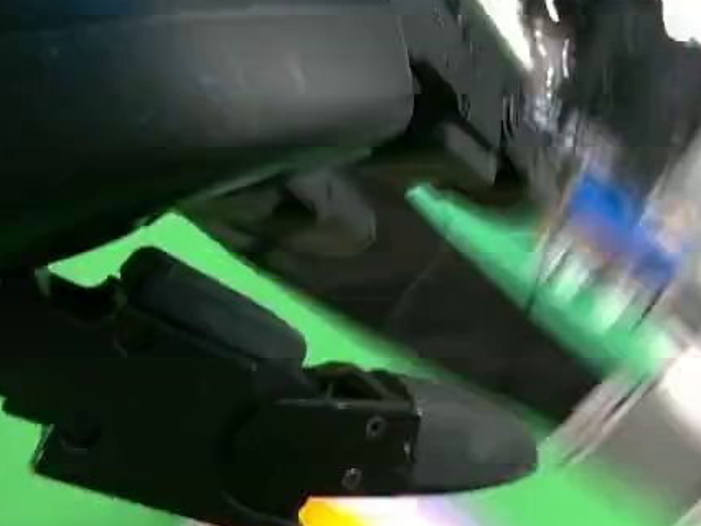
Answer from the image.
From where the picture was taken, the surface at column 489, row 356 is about 113.6 cm away.
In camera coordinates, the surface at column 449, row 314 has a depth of 111.7 cm.
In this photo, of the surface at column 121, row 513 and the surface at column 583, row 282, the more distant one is the surface at column 583, row 282.
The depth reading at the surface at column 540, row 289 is 109.0 cm.
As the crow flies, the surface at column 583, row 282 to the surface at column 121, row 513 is 101.8 cm.
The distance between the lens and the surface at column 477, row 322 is 111.7 cm.
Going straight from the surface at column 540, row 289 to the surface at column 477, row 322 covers 12.2 cm.
